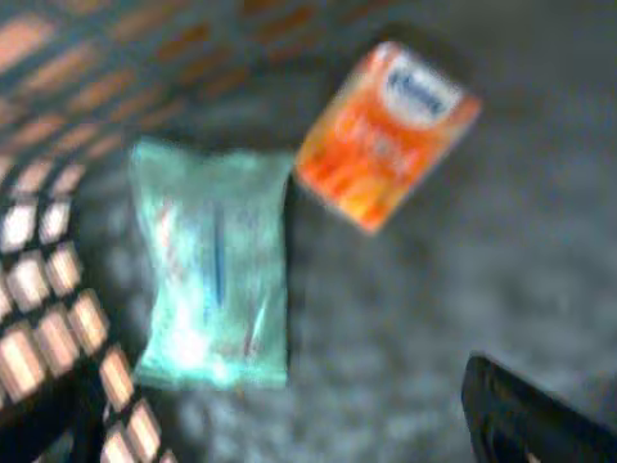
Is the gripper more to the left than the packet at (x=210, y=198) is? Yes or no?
no
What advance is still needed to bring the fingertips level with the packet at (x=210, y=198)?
approximately 0.123 m
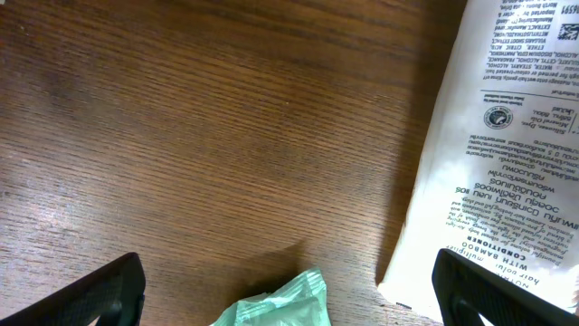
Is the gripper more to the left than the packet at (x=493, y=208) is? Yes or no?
yes
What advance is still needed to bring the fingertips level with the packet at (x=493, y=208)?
approximately 0.016 m
